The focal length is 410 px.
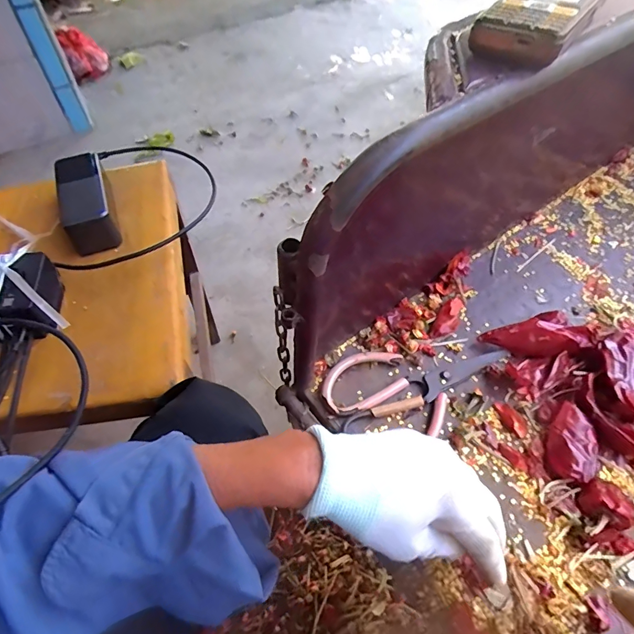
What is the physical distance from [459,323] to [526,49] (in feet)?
0.790

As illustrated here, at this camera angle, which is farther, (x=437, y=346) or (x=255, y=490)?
(x=437, y=346)

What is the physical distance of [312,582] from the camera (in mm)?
560

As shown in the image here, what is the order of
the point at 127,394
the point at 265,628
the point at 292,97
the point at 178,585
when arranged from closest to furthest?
the point at 178,585, the point at 127,394, the point at 265,628, the point at 292,97

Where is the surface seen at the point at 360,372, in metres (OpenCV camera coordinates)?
(0.042, 0.057, 0.414)

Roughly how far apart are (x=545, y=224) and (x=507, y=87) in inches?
12.22

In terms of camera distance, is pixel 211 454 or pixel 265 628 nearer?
pixel 211 454

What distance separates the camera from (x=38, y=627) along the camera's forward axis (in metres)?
0.242

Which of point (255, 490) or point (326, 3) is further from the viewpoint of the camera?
point (326, 3)

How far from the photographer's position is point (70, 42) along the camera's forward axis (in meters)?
1.562

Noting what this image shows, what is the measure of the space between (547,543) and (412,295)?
25.6 cm

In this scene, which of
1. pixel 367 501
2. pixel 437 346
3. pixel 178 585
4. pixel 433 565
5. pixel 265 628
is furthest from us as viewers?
pixel 265 628

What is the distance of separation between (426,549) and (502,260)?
1.190 feet

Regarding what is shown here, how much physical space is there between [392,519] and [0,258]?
446 millimetres

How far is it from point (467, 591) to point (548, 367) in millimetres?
215

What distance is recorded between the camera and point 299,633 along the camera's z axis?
51.9 cm

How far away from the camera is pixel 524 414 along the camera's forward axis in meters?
0.388

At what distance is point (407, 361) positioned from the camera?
0.418 meters

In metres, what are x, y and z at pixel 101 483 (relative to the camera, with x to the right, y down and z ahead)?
(-0.142, 0.110, 0.255)

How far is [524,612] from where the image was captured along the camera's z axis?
0.946ft

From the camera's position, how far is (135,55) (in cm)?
165.3

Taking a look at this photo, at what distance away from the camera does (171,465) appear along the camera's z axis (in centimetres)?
25.6

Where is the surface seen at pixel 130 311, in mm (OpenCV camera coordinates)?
(-206, -5, 442)
